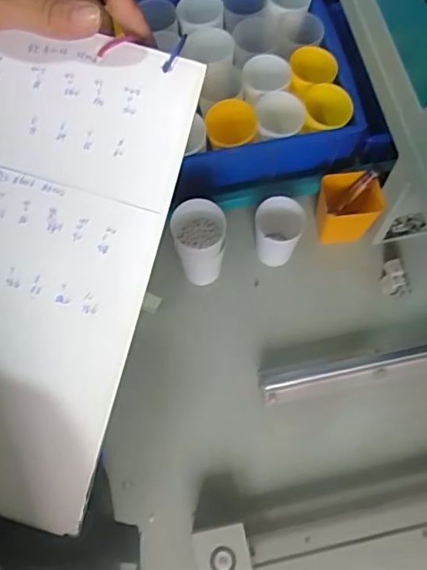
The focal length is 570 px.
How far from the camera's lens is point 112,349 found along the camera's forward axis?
344 millimetres

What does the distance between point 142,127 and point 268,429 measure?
1.646 feet

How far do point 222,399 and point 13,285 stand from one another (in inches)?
17.30

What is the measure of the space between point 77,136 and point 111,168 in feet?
0.088

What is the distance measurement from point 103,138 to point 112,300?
0.095m

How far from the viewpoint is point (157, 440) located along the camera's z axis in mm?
719

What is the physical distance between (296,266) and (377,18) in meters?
0.377

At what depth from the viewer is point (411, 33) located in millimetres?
756

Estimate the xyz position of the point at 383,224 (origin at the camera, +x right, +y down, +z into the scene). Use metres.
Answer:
(0.236, -0.084, 0.781)

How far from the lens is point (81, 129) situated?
0.331 meters

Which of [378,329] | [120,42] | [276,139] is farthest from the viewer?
[378,329]

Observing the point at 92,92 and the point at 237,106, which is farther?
the point at 237,106

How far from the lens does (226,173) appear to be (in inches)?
29.06

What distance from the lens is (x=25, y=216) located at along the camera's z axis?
342 mm

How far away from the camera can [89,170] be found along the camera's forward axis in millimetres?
335

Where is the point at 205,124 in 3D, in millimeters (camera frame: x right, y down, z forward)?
(-10, -199, 696)

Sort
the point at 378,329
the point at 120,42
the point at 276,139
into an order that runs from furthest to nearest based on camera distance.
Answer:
1. the point at 378,329
2. the point at 276,139
3. the point at 120,42

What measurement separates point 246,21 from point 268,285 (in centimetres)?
36.2

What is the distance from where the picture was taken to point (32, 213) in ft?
1.119

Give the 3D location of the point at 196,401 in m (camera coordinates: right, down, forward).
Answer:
(-0.021, 0.147, 0.737)

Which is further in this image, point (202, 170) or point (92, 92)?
point (202, 170)

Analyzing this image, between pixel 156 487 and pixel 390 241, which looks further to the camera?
pixel 390 241

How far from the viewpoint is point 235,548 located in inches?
25.32
